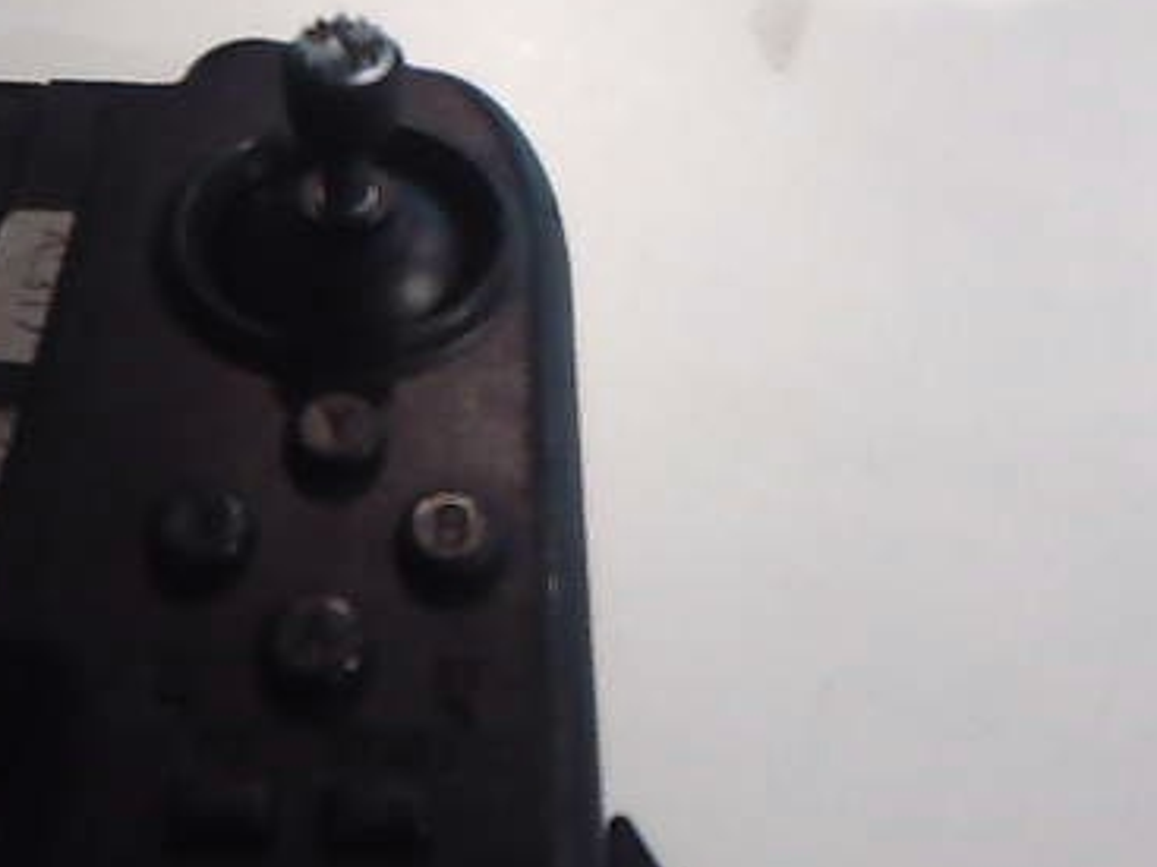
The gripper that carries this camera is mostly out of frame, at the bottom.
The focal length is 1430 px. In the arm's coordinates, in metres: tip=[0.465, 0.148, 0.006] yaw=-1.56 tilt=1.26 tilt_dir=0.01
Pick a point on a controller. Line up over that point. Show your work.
Controller: pixel (45, 499)
Spot straight below the gripper: (297, 840)
Error right in the image ~ -0.022 m
Error up in the image ~ 0.026 m
Image right, in the arm's axes = (cos(yaw), sin(yaw)) = (cos(-1.56), sin(-1.56)) = (0.011, -1.000)
Image up, in the arm's axes = (-sin(yaw), cos(yaw)) = (1.000, 0.011)
Move = error right * image right + error up * image up = -0.022 * (0.011, -1.000) + 0.026 * (1.000, 0.011) = (0.026, 0.022) m
Target = tip + move = (0.465, 0.148) + (0.026, 0.022) = (0.491, 0.170) m
Length of the move = sqrt(0.026**2 + 0.022**2) = 0.034 m
Lined up to begin with (within 0.02 m)? 0.034 >= 0.02, so no
